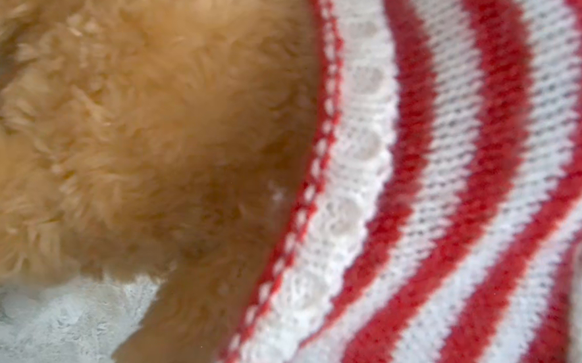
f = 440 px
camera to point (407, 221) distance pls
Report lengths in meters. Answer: 0.084 m
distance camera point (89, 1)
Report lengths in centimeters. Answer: 9.1 cm
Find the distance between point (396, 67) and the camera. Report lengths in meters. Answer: 0.083 m
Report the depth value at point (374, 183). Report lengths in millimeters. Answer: 81 mm
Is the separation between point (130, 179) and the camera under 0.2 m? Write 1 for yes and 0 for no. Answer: 1
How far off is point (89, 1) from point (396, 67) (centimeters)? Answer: 6.8 cm
